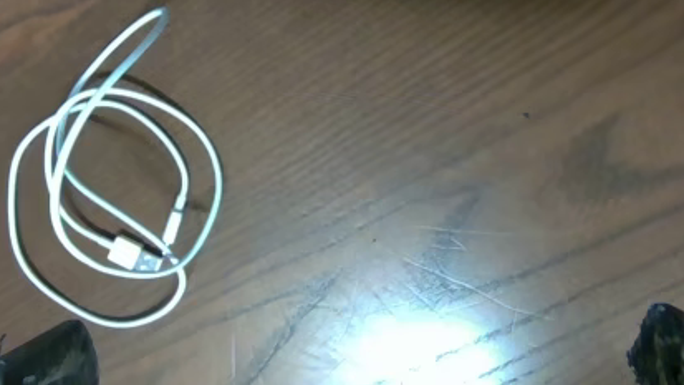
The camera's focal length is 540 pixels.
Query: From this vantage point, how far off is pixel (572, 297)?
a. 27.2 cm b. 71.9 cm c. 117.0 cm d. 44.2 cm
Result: a
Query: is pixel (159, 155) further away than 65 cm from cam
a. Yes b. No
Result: b
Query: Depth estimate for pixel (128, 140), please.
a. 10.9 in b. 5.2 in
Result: a
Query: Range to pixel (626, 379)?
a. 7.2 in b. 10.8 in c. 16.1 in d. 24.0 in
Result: b
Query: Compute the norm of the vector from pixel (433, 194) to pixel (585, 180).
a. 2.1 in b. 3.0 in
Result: b
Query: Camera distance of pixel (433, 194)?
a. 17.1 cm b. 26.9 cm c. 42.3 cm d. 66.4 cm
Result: b
